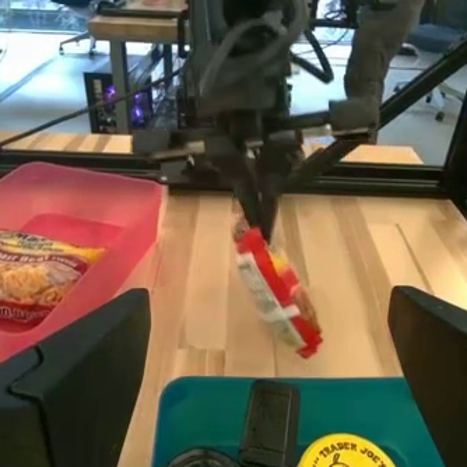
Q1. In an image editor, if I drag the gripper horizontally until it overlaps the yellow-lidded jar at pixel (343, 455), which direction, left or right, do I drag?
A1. Right.

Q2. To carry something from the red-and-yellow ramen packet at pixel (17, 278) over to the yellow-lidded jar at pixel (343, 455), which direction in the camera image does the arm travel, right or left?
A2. Right.

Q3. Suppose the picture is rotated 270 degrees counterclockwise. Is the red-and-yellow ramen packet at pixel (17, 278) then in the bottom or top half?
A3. Top.

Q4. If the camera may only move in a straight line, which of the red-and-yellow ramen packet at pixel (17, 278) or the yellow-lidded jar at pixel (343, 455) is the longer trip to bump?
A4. The red-and-yellow ramen packet.

